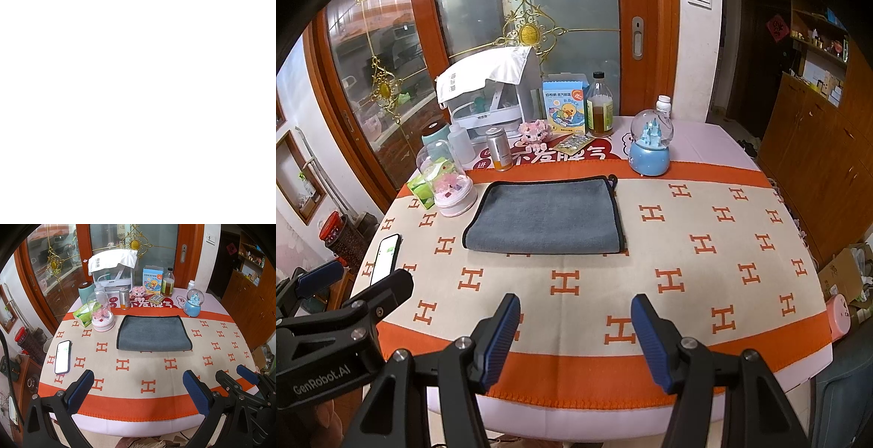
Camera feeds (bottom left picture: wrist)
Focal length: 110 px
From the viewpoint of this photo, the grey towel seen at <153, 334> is 43.6 cm away.
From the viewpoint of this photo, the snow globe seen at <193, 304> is 47.6 cm away.
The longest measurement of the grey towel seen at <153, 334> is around 29.6 cm.
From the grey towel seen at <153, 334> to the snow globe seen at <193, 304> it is 28.1 cm.
